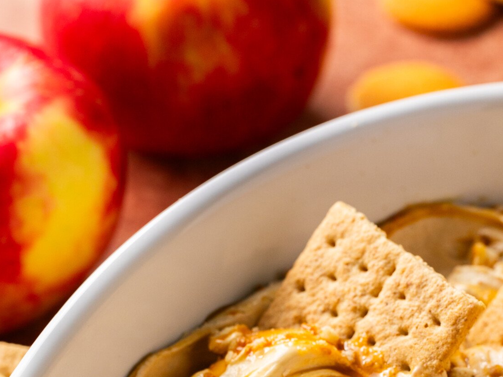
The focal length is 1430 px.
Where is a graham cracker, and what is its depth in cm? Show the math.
Pixel: (373, 295)
Edges: (297, 261), (464, 336)
Size in pixels = √((464 − 297)² + (336 − 261)²) = 183 px
Actual size ≈ 5.0 cm
Distance from the camera = focal length × actual size / size in pixels = 1430 × 5.0 / 183 = 39.1 cm
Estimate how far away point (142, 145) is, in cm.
48.2
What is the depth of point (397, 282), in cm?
38.7
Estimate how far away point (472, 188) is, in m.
0.443
